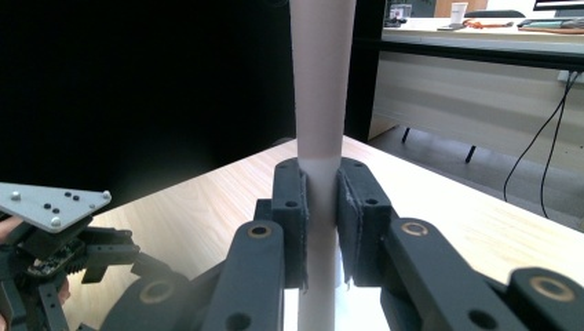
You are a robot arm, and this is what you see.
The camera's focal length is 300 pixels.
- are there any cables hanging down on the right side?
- yes, dark ones
- Need the farther of the surface at (393, 54) and the spot at pixel (320, 104) from the camera.
- the surface at (393, 54)
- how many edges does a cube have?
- twelve
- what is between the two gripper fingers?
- a pale, smooth pole-like object
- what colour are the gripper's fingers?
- dark grey or black
